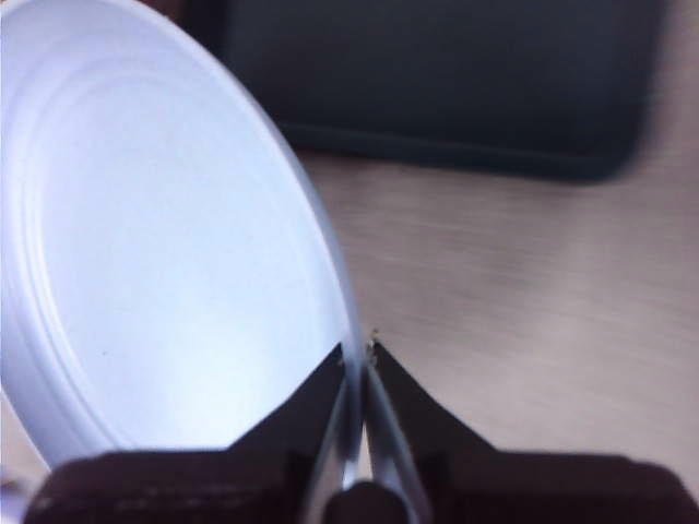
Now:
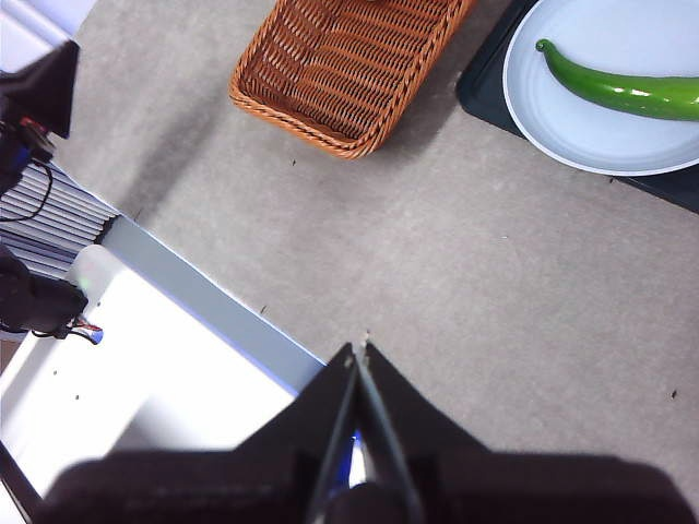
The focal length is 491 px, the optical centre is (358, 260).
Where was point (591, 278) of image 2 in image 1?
[436, 326]
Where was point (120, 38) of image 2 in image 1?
out of view
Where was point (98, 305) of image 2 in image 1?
out of view
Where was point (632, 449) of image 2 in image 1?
out of view
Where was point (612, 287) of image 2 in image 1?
[467, 331]
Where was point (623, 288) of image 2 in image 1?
[481, 328]
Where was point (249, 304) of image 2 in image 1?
hidden
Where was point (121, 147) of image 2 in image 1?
out of view
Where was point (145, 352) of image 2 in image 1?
out of view
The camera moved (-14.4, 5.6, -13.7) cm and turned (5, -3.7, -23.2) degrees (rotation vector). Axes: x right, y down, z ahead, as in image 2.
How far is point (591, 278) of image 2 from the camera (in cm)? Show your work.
In image 1: (436, 326)
Lens distortion: small
With the camera's turn undone = (436, 326) rotated by (-5, 3.7, 23.2) degrees = (428, 403)
Parallax in x = 428 - 591 = -163 px
Pixels from centre = 428 - 358 = 70 px
Depth = (focal length × move right - pixels from centre × move ahead) / parallax = (491 × (-14.4) - 70 × (-13.7)) / (-163) = (-7070.4 - (-959)) / (-163) = -6111.4 / (-163) = 37.5 cm
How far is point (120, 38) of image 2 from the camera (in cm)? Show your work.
In image 1: out of view, so can't triangulate
Estimated depth ≈ 70.3 cm
